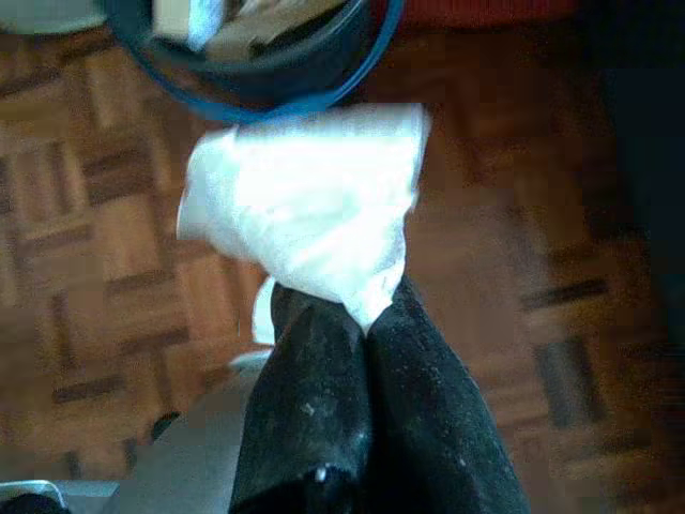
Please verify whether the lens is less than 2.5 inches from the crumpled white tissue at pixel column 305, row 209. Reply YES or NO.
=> NO
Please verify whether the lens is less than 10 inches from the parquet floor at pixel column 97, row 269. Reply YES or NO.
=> NO
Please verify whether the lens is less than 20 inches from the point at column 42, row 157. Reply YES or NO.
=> NO
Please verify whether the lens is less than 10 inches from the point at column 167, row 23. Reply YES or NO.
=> NO
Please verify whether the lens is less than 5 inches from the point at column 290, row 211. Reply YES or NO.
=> YES
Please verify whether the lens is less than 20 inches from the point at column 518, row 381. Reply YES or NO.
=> NO
